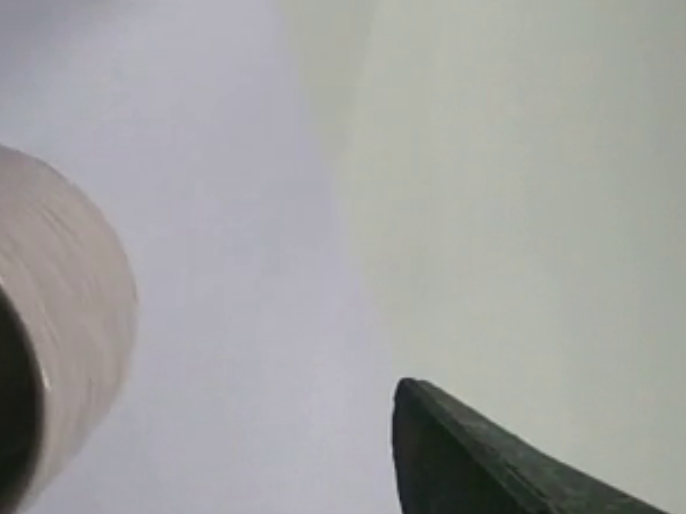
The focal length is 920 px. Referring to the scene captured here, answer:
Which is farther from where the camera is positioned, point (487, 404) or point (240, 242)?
point (487, 404)

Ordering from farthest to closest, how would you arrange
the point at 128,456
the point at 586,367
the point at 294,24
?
the point at 586,367
the point at 294,24
the point at 128,456

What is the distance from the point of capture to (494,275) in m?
1.07

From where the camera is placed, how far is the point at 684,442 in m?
1.19

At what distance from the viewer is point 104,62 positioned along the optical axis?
33.74 inches

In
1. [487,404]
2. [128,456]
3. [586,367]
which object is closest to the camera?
[128,456]

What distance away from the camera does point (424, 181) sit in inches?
40.79

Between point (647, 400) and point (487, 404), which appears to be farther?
point (647, 400)

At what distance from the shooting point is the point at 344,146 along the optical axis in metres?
0.99

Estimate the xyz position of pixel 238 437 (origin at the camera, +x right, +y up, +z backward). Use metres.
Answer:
(-0.103, -0.177, -0.892)

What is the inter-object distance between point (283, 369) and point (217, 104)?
272 millimetres

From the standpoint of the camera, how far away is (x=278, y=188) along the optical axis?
93.4 cm

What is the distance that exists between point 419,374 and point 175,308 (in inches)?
11.32

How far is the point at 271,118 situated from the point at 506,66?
12.39 inches

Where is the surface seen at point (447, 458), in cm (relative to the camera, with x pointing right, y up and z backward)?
(1.4, -2.8, -12.9)

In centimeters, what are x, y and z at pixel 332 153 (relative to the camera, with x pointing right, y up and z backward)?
(-1.4, 10.9, -98.5)

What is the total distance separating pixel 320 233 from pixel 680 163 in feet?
1.69

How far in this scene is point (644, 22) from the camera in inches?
47.57

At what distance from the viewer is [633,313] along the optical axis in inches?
45.94

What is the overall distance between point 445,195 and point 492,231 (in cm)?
7.1

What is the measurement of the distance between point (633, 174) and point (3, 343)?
40.73 inches

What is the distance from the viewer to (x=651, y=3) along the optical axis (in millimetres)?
1217

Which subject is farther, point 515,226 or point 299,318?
point 515,226
